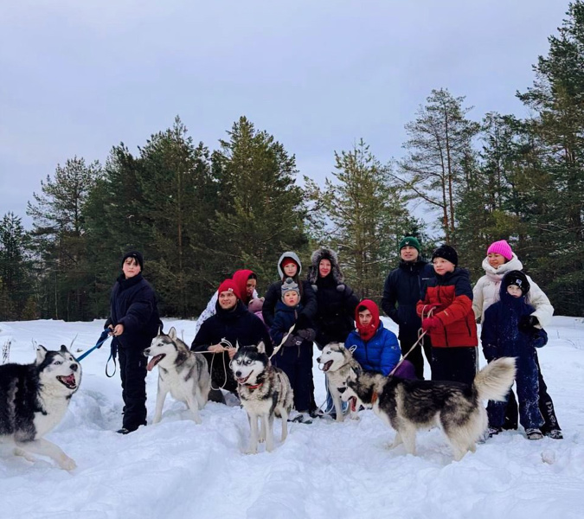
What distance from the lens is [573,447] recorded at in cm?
355

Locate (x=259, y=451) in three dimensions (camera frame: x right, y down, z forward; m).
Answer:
(-0.32, 1.86, 4.09)

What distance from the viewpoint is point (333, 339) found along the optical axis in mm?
6012

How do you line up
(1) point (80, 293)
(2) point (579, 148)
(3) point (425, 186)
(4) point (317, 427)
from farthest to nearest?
1. (1) point (80, 293)
2. (3) point (425, 186)
3. (2) point (579, 148)
4. (4) point (317, 427)

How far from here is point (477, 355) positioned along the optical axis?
4699 millimetres

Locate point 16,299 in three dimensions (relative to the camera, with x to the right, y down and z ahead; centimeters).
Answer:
(-2363, 345, 3638)

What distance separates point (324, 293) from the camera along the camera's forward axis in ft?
19.6

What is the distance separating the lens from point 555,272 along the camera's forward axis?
58.6 ft

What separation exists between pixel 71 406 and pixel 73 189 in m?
31.8

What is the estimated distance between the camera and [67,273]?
29.4 m

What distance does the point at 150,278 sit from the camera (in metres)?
22.8

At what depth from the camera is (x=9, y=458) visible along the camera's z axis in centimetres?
357

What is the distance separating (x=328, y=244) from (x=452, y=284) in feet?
37.7

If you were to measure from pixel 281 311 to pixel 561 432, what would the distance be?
3.34 meters

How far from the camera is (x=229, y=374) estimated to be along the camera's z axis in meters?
5.86

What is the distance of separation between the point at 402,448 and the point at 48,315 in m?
38.6

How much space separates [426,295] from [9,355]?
23.0 ft

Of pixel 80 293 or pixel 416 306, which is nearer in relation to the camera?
pixel 416 306

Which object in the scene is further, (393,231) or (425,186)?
(425,186)

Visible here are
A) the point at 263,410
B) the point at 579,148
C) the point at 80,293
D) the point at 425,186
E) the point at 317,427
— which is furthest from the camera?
the point at 80,293

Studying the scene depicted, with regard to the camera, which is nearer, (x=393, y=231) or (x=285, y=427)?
(x=285, y=427)

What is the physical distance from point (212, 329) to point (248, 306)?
1099 mm

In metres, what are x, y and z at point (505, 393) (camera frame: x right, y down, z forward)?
(1.77, 1.11, 3.51)
